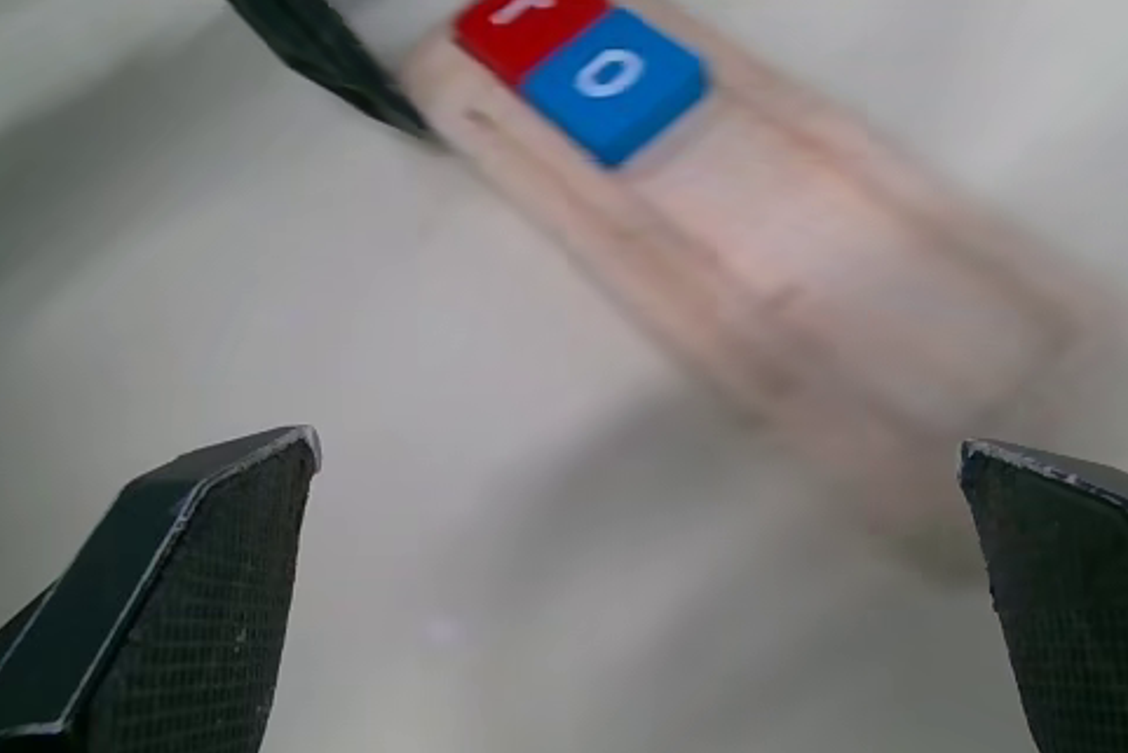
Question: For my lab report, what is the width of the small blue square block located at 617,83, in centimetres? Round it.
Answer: Looks like 3 cm.

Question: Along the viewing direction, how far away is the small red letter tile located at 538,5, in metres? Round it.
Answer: The small red letter tile located at 538,5 sits about 0.24 m away.

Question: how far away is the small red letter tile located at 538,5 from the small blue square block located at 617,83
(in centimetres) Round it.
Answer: 4 cm or so.

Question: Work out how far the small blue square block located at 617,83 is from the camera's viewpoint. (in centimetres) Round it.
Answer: Maybe 22 cm.

